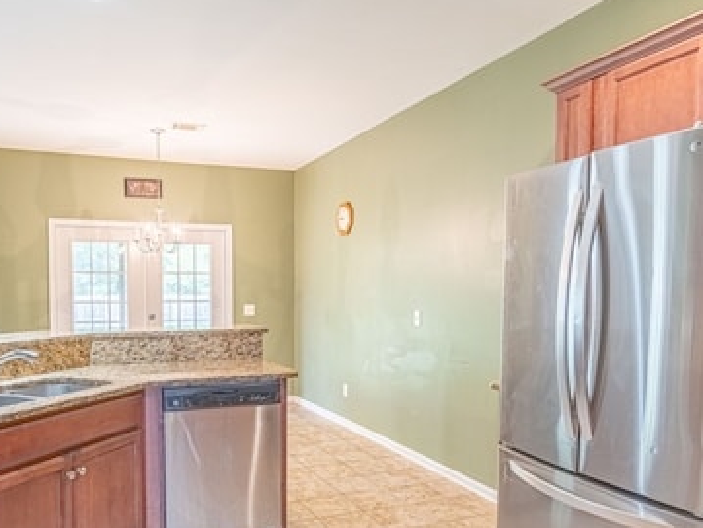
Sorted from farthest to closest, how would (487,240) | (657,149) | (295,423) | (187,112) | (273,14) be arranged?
(295,423) → (187,112) → (487,240) → (273,14) → (657,149)

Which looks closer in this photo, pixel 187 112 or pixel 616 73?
pixel 616 73

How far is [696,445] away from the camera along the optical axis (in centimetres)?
165

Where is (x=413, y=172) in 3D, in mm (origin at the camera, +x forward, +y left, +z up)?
(4489, -444, 681)

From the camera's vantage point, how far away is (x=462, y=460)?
380 cm

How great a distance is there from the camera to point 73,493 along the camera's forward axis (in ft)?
6.98

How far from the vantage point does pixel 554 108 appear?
127 inches

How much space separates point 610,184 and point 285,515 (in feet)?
7.14

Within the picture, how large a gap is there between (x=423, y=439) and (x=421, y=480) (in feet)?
1.19

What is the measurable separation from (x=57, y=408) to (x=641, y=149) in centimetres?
219

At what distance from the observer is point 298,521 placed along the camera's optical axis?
3131 mm

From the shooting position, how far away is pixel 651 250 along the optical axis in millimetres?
1788

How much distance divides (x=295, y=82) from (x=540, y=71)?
1516 millimetres

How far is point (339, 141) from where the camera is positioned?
17.9ft

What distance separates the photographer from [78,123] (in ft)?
15.0

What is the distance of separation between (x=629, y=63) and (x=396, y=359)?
2786 millimetres

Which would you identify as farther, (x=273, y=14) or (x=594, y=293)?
(x=273, y=14)

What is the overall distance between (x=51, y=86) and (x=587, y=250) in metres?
3.49

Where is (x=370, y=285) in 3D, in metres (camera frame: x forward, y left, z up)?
(5.05, -0.14, -0.20)

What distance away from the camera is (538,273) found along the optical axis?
2.15 m

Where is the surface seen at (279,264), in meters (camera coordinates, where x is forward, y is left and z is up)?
(6.55, 0.86, -0.01)

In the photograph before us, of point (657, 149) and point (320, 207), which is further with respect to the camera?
point (320, 207)

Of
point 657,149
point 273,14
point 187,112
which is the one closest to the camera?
point 657,149
